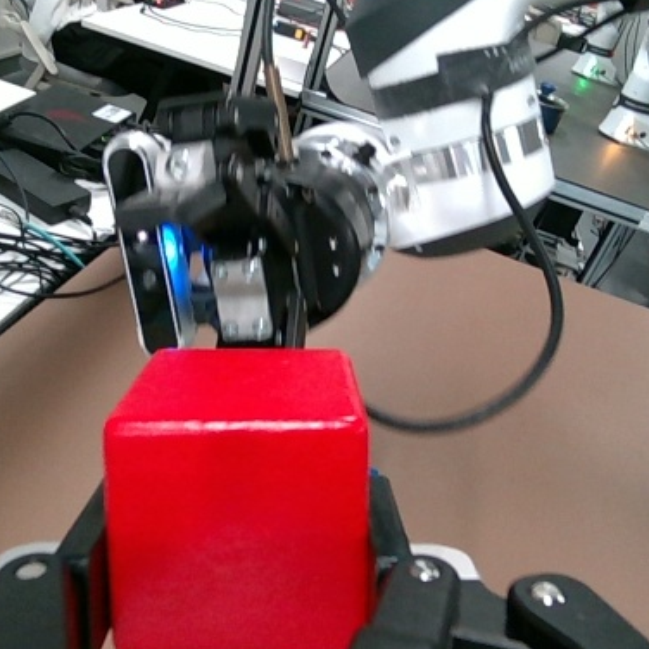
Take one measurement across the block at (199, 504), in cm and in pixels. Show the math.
Physical span ≈ 4.8 cm
Endpoints: (106, 504), (366, 504)
Span in the image = 366 − 106 = 260 px
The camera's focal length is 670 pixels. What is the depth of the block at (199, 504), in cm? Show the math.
Depth = focal length × physical span ÷ span in the image = 670 × 4.8 ÷ 260 = 12.4 cm
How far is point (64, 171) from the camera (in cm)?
115.8
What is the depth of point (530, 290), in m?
1.251
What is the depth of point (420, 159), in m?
0.358
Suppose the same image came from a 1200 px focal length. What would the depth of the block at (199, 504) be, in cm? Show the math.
Depth = focal length × physical span ÷ span in the image = 1200 × 4.8 ÷ 260 = 22.2 cm
